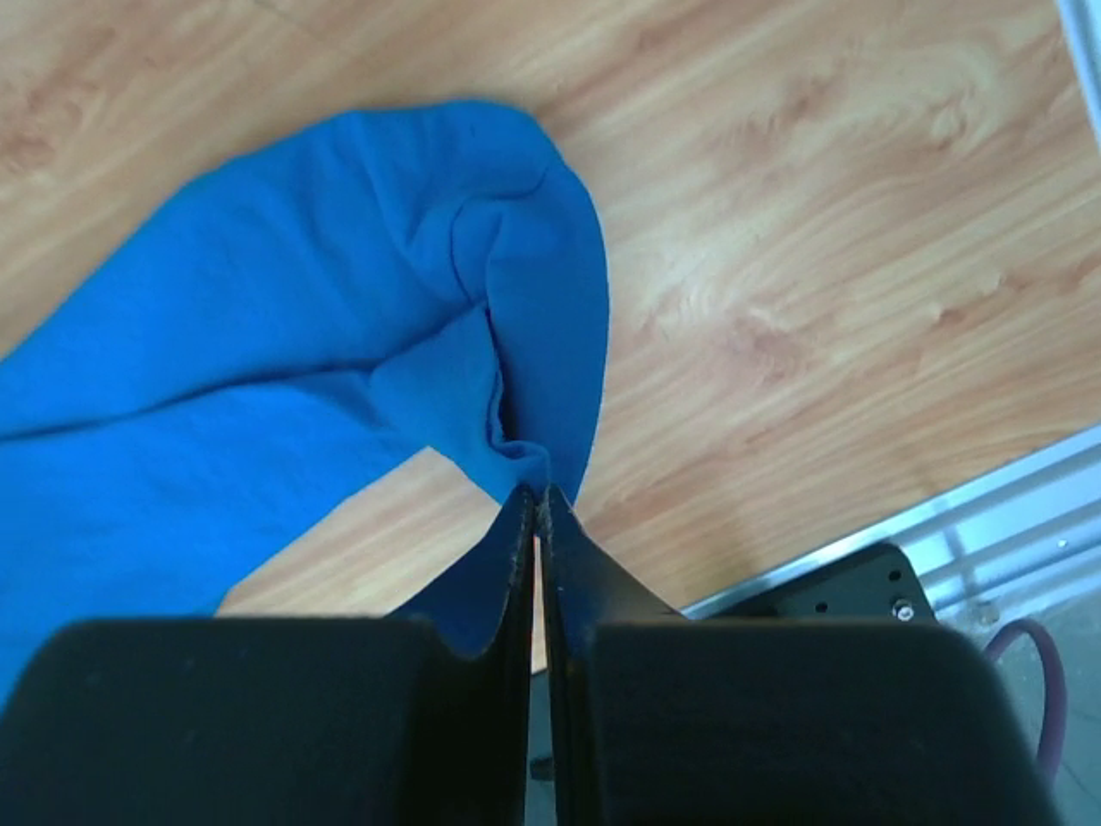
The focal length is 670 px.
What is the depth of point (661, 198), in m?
0.295
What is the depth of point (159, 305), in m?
0.300
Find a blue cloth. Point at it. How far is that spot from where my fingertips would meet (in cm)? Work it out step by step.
Where the fingertips would meet: pixel (538, 501), depth ≈ 14.9 cm
Blue cloth: pixel (372, 291), depth ≈ 30.0 cm
Forward = object depth - fingertip depth = 30.0 - 14.9 = 15.1 cm
Right of the fingertips ≈ -7.6 cm
Down from the fingertips ≈ -7.4 cm
Total distance = sqrt(forward^2 + right^2 + down^2) = sqrt(15.1^2 + (-7.6)^2 + (-7.4)^2) = 18.5 cm
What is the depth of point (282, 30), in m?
0.279
